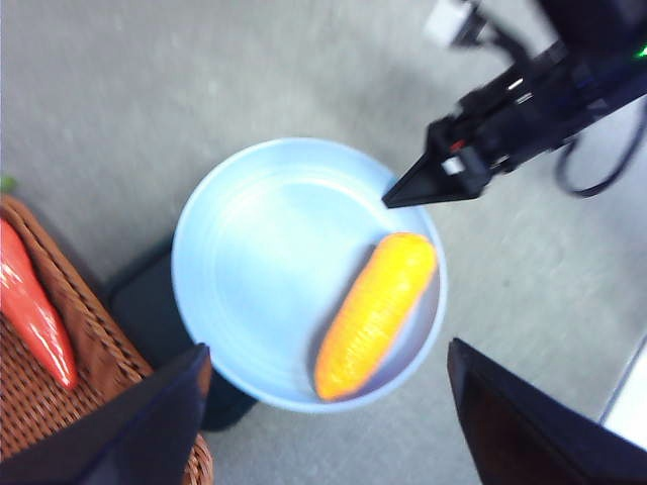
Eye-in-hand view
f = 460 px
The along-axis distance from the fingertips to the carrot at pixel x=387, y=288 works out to 216 mm.
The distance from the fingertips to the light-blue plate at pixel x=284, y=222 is 313 mm.
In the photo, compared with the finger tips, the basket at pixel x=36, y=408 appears lower.
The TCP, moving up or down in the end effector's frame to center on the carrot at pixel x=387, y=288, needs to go 87 mm down.
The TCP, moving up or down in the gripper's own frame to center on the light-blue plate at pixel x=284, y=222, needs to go 61 mm down.
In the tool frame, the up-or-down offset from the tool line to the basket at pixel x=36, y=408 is 168 mm down.
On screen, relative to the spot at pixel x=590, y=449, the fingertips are higher.
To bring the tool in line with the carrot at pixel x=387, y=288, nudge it right.
